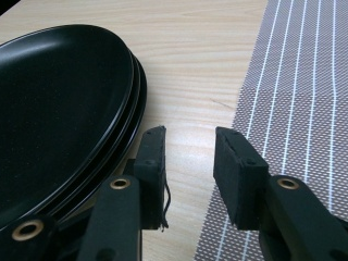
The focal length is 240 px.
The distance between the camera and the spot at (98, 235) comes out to 0.049 m.
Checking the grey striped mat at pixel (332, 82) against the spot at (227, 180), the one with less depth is the spot at (227, 180).
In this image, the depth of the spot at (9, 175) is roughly 0.165 m.
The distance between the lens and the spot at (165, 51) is 0.250 m.
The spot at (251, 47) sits 0.223 m from the camera.
